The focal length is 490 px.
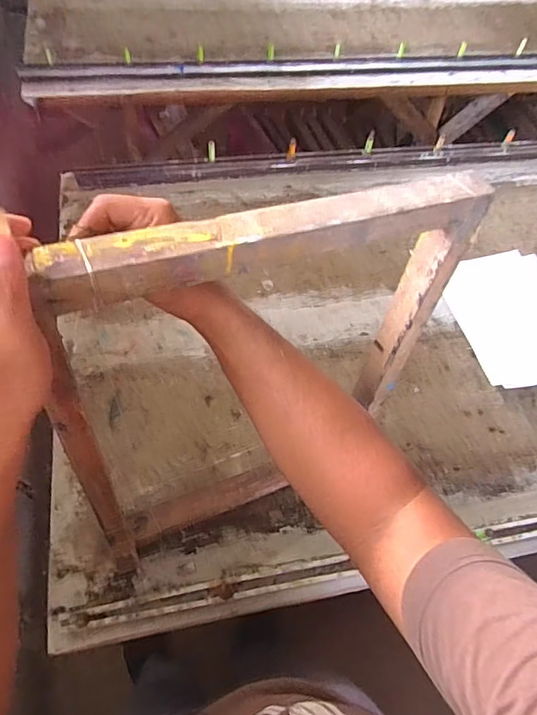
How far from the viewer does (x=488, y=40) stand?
4.564 ft

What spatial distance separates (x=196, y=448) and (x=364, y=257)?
52.9 centimetres

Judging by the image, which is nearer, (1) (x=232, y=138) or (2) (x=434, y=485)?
(2) (x=434, y=485)

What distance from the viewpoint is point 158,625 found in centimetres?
64.4

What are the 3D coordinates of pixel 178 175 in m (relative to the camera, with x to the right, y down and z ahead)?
(-0.199, -0.401, 1.075)

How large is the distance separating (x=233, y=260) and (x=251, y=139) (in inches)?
63.21

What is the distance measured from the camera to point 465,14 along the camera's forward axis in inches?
56.88

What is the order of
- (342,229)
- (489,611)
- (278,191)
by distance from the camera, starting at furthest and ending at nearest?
(278,191), (342,229), (489,611)

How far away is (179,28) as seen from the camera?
1340 millimetres

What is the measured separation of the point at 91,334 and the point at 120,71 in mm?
750

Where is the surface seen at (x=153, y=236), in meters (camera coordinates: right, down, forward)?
(-0.079, -0.083, 0.335)

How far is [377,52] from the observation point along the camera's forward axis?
1338mm

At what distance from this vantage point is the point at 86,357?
855mm

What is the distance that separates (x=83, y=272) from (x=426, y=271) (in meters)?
0.333

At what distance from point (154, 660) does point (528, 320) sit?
1.191 metres

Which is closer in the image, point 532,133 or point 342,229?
point 342,229

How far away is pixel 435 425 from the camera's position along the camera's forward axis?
0.840m

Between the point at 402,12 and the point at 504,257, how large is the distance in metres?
0.910

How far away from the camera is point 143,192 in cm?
107.7

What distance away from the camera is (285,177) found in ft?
3.705

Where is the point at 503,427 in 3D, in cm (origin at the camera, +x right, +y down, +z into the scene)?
(40.6, 12.2, 84.2)

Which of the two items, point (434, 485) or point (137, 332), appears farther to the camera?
point (137, 332)

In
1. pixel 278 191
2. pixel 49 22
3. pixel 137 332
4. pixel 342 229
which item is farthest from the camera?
pixel 49 22
